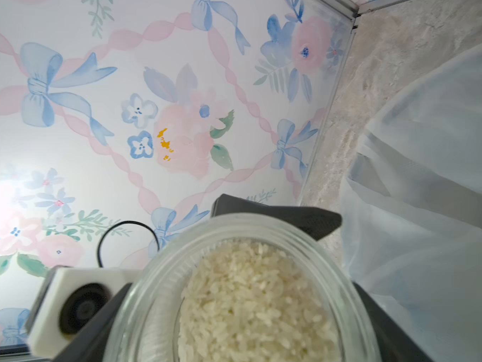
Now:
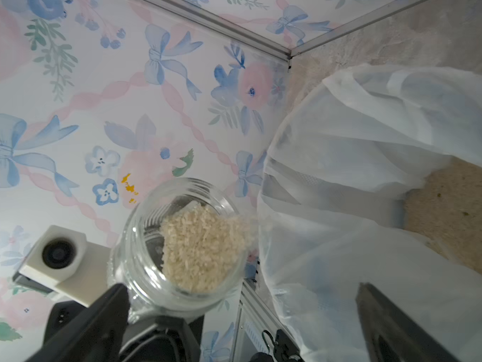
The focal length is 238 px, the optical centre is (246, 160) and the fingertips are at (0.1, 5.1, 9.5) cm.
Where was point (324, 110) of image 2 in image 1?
out of view
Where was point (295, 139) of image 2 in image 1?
[423, 113]
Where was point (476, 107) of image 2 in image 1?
out of view
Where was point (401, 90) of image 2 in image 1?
out of view
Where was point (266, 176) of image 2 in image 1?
[359, 157]
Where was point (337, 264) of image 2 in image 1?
[433, 277]
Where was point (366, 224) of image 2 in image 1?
[478, 235]
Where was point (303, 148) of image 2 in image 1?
[427, 128]
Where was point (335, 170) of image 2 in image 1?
[458, 162]
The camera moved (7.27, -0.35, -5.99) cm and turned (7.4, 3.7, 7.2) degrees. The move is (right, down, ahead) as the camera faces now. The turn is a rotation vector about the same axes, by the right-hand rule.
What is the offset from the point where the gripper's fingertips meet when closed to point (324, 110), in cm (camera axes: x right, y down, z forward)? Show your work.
Match in image 1: out of view, so can't triangulate
Estimated depth: about 23.7 cm
Right of the camera: about 7.8 cm
Down from the camera: about -4.6 cm
Offset = (right, down, depth) - fingertips = (7.8, -4.6, 23.7) - (0.1, 5.1, 9.5) = (7.7, -9.7, 14.2) cm
Between the fingers? no
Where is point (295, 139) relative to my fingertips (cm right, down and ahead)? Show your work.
Match in image 1: (423, 113)
Lens distortion: small
Without the rotation = (423, 113) rotated by (-7.4, -3.7, -7.2) degrees = (392, 126)
Disparity in x = 392 - 295 = 97 px
Pixels from centre = 392 - 246 = 146 px
Depth = (focal length * move right - pixels from centre * move ahead) / disparity = (238 * 7.27 - 146 * (-5.99)) / 97 = (1730.26 - (-874.54)) / 97 = 2604.8 / 97 = 26.9 cm
Right of the camera: about 5.5 cm
Down from the camera: about -2.2 cm
Offset = (right, down, depth) - fingertips = (5.5, -2.2, 26.9) - (0.1, 5.1, 9.5) = (5.4, -7.3, 17.4) cm
Between the fingers? no
